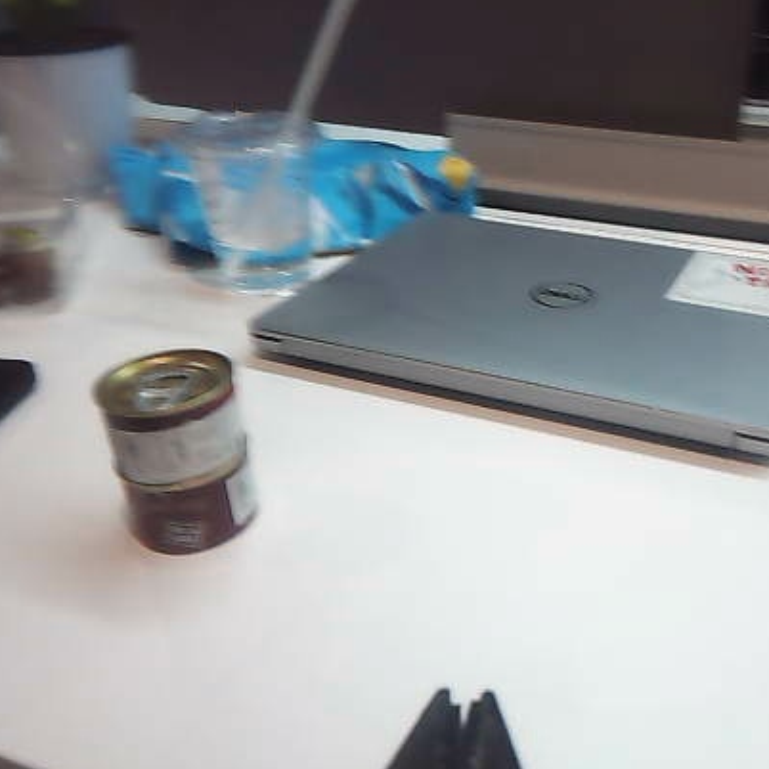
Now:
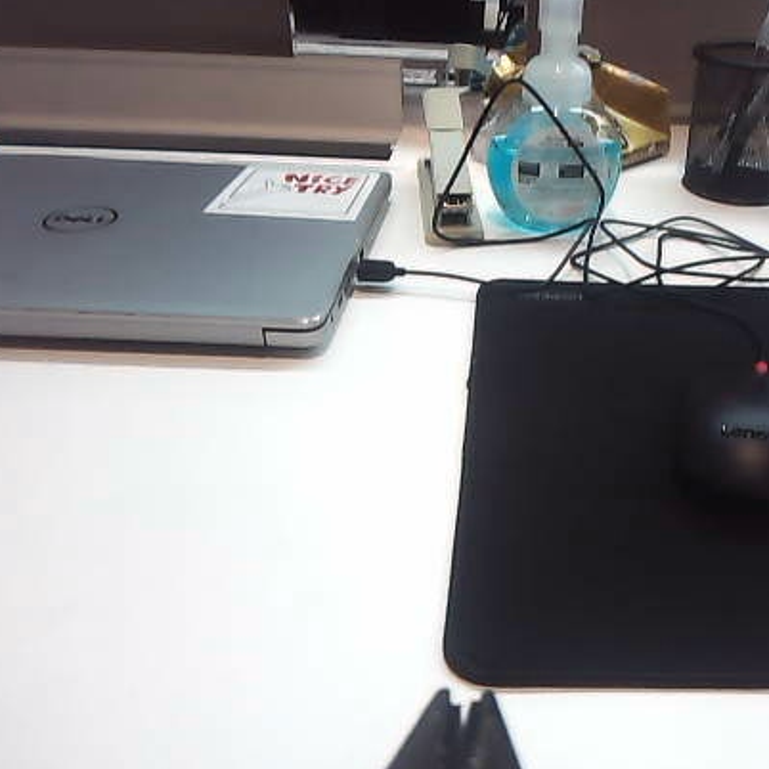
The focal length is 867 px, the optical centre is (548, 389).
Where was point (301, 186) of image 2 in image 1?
[751, 278]
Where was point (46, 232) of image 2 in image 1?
[535, 305]
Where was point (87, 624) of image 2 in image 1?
[604, 714]
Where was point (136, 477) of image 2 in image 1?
[628, 566]
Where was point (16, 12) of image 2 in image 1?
[499, 87]
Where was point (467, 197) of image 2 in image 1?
out of view
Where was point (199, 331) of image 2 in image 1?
[674, 425]
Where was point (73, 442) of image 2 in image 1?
[571, 518]
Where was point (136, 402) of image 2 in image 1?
[619, 486]
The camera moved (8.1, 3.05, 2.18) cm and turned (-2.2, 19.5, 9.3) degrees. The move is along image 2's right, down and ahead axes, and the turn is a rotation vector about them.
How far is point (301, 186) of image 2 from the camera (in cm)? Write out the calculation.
Match in image 1: (751, 278)
Lens distortion: small
Corrected for the turn = (751, 278) rotated by (2.2, -19.5, -9.3) degrees = (430, 239)
Parallax in x = 430 - 301 = 129 px
Pixels from centre = 430 - 548 = -118 px
Depth = (focal length · move right - pixels from centre · move ahead) / parallax = (867 · 8.1 - (-118) · 2.18) / 129 = (7022.7 - (-257.24)) / 129 = 7279.94 / 129 = 56.4 cm
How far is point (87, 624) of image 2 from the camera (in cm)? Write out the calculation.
Match in image 1: (604, 714)
Lens distortion: small
Corrected for the turn = (604, 714) rotated by (2.2, -19.5, -9.3) degrees = (356, 695)
Parallax in x = 356 - 87 = 269 px
Pixels from centre = 356 - 548 = -192 px
Depth = (focal length · move right - pixels from centre · move ahead) / parallax = (867 · 8.1 - (-192) · 2.18) / 269 = (7022.7 - (-418.56)) / 269 = 7441.26 / 269 = 27.7 cm
